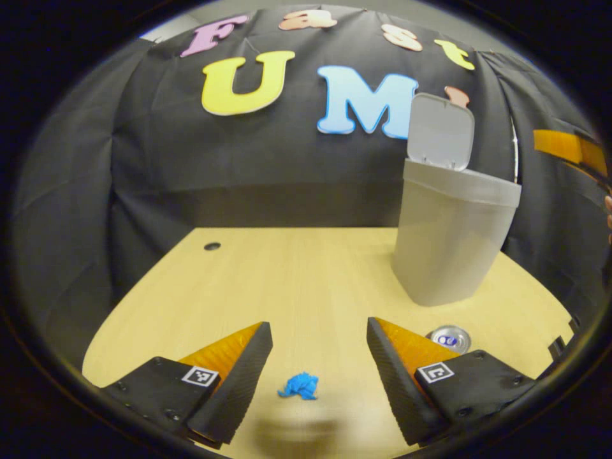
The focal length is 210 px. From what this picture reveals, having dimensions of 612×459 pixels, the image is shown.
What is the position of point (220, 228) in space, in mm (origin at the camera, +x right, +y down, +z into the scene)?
(-336, -6, 751)

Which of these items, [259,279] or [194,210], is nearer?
[259,279]

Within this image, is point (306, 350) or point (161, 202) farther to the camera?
point (161, 202)

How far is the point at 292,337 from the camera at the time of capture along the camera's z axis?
0.300 metres

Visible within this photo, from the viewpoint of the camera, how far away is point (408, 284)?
1.267 ft

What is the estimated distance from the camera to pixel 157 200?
2.249 ft

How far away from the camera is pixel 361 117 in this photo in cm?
57.7

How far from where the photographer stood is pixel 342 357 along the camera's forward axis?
25.4 centimetres

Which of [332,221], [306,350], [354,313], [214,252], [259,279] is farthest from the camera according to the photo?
[332,221]

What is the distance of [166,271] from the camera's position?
0.465 metres

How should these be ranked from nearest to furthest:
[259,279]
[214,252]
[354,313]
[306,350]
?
[306,350] → [354,313] → [259,279] → [214,252]

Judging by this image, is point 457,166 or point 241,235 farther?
point 241,235

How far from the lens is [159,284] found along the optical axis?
409mm

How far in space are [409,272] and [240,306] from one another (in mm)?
362

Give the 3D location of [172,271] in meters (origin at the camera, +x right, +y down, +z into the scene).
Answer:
(-0.372, 0.129, 0.468)

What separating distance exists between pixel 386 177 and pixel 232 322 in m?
0.686

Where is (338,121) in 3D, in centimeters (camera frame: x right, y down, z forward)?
(10.4, -40.8, 58.3)

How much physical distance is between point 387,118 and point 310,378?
81.6cm

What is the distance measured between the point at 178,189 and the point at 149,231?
298mm

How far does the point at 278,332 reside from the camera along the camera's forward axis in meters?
0.310

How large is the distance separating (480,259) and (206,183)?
84.4 centimetres

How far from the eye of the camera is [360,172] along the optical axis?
26.23 inches

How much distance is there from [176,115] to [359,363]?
0.983 meters
